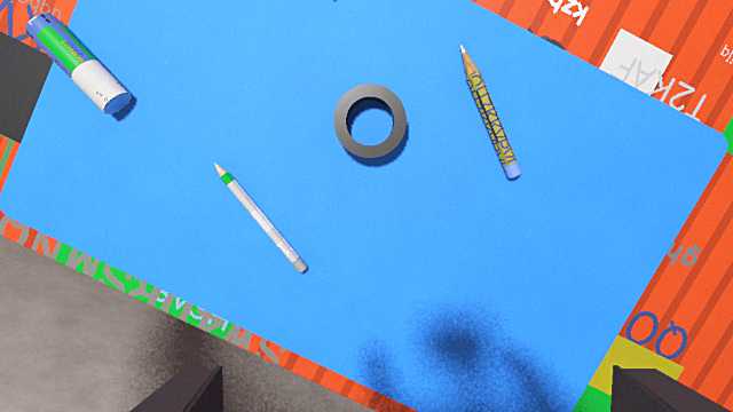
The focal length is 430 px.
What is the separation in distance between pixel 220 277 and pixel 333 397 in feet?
2.256

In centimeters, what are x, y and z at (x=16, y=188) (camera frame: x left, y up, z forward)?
(25.2, 1.3, 30.7)

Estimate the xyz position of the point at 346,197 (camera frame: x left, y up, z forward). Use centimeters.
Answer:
(1.4, 0.6, 30.6)

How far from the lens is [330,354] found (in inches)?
12.60

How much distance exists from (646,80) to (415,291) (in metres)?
0.220

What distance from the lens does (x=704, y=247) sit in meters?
0.311

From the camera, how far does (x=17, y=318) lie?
0.693 meters

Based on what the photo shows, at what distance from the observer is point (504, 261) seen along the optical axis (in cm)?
31.1

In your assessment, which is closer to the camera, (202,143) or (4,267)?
(202,143)

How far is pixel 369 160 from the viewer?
303 millimetres

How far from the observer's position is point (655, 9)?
292mm

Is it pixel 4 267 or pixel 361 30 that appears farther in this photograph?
pixel 4 267

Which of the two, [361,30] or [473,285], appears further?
[473,285]

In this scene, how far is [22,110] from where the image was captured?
302mm

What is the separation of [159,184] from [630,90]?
339 mm

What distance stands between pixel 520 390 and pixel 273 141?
26.2 cm

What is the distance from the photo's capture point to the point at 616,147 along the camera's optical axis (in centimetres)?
30.1
